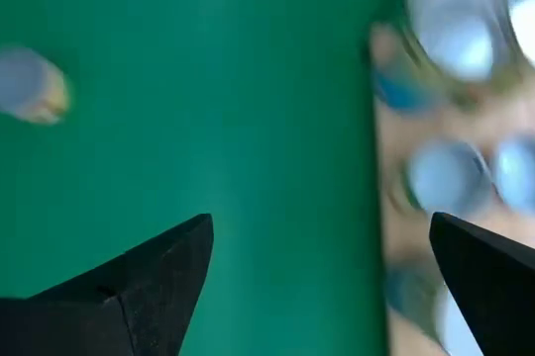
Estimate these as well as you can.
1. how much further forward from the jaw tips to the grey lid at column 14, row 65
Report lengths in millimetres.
229 millimetres.
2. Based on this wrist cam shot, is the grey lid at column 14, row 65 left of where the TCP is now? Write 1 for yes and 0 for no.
1
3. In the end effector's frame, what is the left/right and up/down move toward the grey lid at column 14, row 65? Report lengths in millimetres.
Left: 287 millimetres, up: 50 millimetres.
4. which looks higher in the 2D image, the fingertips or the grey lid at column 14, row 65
The grey lid at column 14, row 65.
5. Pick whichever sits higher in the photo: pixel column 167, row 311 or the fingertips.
The fingertips.
